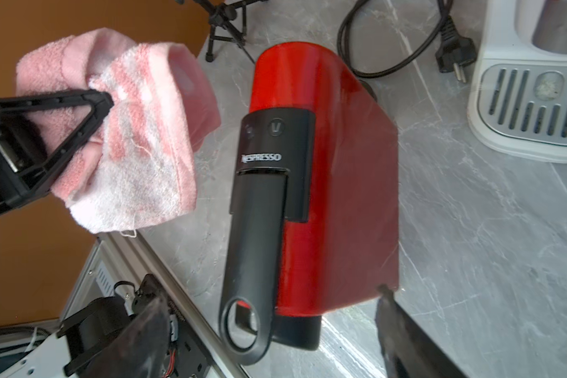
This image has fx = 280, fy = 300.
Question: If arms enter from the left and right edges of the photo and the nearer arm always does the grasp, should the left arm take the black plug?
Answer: no

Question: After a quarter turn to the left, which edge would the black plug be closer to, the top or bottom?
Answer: top

